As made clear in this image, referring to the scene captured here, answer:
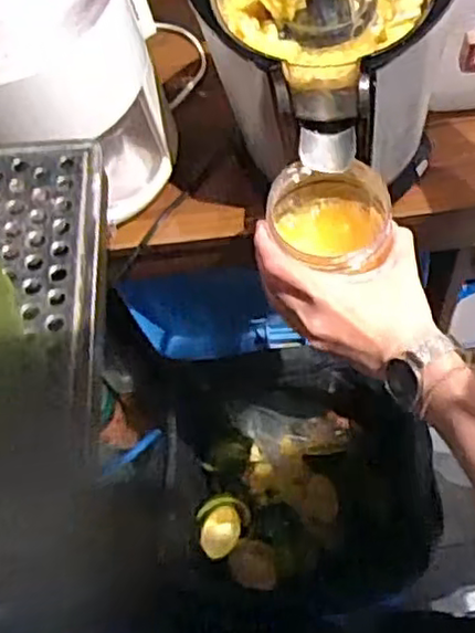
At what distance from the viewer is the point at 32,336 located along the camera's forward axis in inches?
14.40

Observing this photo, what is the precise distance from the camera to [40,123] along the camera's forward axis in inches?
21.21

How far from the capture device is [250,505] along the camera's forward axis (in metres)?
1.047

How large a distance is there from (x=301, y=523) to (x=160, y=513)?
202 mm

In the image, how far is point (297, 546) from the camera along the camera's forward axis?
0.992m

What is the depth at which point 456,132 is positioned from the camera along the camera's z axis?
63.4cm

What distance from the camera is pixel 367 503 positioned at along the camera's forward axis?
1.004m

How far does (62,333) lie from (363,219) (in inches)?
10.56

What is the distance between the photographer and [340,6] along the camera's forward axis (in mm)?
445

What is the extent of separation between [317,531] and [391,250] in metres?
0.595

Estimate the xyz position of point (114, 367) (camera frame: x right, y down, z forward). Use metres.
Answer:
(-0.186, 0.074, 1.189)

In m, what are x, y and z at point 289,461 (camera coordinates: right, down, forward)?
(0.082, 0.206, 1.082)

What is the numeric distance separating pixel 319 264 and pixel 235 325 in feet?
1.644

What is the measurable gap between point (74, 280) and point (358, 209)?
0.253m

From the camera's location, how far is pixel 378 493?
1.010 metres

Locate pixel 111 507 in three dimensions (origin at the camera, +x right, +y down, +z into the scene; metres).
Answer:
(-0.141, 0.218, 0.909)

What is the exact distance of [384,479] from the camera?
1020mm
